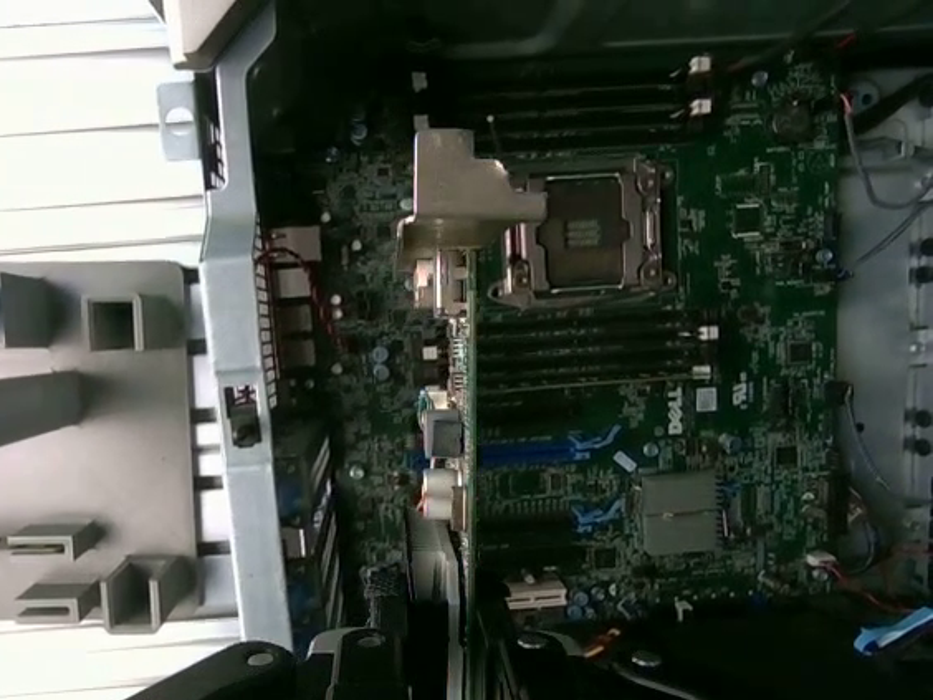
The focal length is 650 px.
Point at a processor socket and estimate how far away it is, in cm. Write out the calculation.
Pixel: (589, 224)
Opposite edges: (507, 242), (658, 225)
Apparent size = sqrt((658 - 507)^2 + (242 - 225)^2) = 152 px
Real size: about 8.2 cm
Depth = focal length * real size / apparent size = 650 * 8.2 / 152 = 35.1 cm
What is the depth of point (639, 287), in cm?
35.0
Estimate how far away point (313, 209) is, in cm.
34.4
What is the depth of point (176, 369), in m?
0.37
